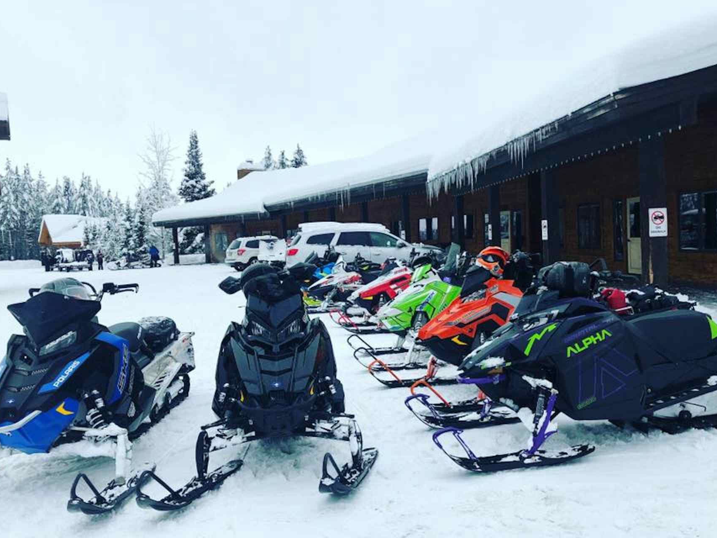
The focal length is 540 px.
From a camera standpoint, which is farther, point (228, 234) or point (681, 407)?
point (228, 234)

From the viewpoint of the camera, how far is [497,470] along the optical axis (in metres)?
3.08

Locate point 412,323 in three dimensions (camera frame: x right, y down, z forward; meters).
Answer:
(0.59, 0.58, 5.89)

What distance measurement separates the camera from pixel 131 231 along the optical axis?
4582cm

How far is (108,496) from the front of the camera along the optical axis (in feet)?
9.61

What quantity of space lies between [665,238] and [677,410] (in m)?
4.38

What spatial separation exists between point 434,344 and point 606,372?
1.56m

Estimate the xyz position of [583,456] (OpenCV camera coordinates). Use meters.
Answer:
(1.34, 1.11, 3.20)

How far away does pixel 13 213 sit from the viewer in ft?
239

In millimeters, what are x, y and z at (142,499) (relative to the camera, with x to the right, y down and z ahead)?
(-1079, 1155, 2748)

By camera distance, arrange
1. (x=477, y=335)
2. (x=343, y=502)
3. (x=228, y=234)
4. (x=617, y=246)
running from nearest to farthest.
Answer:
(x=343, y=502) → (x=477, y=335) → (x=617, y=246) → (x=228, y=234)

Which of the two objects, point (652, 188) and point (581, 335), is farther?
point (652, 188)

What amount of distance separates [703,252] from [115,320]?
11.7 m

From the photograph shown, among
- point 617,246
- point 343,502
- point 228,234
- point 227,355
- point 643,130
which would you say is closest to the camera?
point 343,502

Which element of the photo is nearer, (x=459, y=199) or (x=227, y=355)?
(x=227, y=355)

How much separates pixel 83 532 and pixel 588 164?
1406 cm

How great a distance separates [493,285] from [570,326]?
4.77 feet

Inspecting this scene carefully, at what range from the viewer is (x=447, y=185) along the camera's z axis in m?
13.4

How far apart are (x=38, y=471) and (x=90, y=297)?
45.9 inches

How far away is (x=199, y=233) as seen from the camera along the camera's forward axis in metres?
41.8

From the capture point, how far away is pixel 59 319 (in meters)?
3.24

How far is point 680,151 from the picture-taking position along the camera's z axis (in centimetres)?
1116

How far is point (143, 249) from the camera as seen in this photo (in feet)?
141
